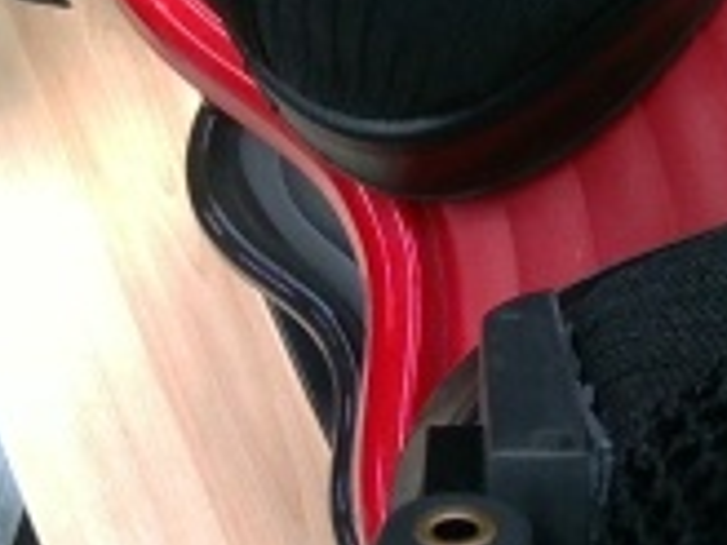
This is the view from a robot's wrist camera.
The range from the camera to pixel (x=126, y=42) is 0.568 metres.
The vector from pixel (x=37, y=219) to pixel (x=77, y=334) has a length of 0.067 metres.
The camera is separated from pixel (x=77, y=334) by 0.529 metres.
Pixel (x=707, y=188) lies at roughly 0.198 metres from the camera.
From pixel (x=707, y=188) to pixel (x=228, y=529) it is 0.374 metres.
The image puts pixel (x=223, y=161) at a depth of 0.443 metres.
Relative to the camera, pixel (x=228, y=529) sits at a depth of 0.509 metres.
